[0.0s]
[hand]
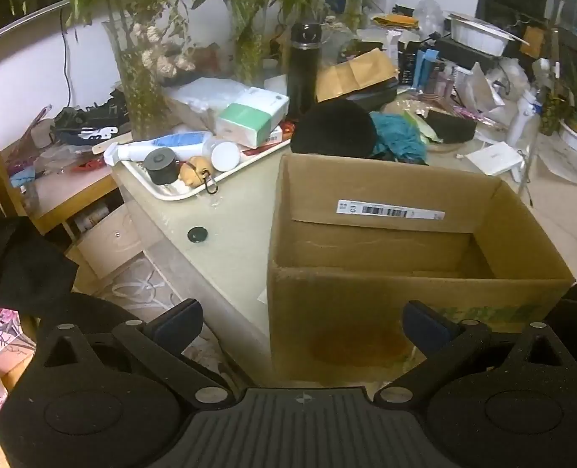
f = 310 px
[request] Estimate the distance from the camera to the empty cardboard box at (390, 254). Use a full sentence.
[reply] In camera coordinates, the empty cardboard box at (390, 254) has a depth of 38.2cm.
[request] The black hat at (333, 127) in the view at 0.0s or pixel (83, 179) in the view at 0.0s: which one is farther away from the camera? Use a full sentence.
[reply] Comparing the black hat at (333, 127) in the view at 0.0s with pixel (83, 179) in the view at 0.0s, the object at greater depth is pixel (83, 179) in the view at 0.0s.
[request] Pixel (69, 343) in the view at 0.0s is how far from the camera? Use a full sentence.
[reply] In camera coordinates, pixel (69, 343) in the view at 0.0s has a depth of 7.3cm.
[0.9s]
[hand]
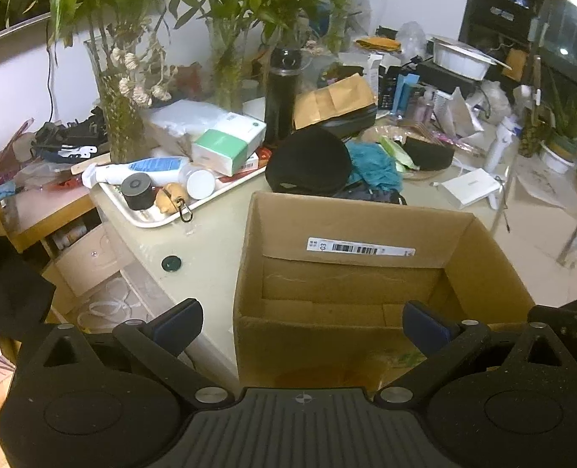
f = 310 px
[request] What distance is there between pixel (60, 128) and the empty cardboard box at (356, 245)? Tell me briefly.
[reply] Pixel (60, 128) and the empty cardboard box at (356, 245) are 80.0cm apart.
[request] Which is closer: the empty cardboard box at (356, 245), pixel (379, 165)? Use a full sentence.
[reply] Looking at the empty cardboard box at (356, 245) and pixel (379, 165), what sits nearer the lens is the empty cardboard box at (356, 245).
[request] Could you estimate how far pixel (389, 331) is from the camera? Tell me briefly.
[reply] Pixel (389, 331) has a depth from the camera of 19.3cm.
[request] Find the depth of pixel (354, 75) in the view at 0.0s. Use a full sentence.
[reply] The distance between the lens and pixel (354, 75) in the view at 0.0s is 66.6cm.
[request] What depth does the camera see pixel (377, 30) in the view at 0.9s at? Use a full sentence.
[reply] Seen from the camera, pixel (377, 30) in the view at 0.9s lies at a depth of 138.5cm.
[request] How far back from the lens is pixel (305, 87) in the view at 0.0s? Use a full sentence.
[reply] Relative to the camera, pixel (305, 87) in the view at 0.0s sits at a depth of 60.9cm.
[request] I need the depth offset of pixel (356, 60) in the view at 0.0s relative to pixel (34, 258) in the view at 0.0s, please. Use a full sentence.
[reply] Pixel (356, 60) in the view at 0.0s is more remote from the camera than pixel (34, 258) in the view at 0.0s by 29.6cm.
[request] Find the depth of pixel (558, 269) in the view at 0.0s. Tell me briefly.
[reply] Pixel (558, 269) in the view at 0.0s sits 21.0cm from the camera.
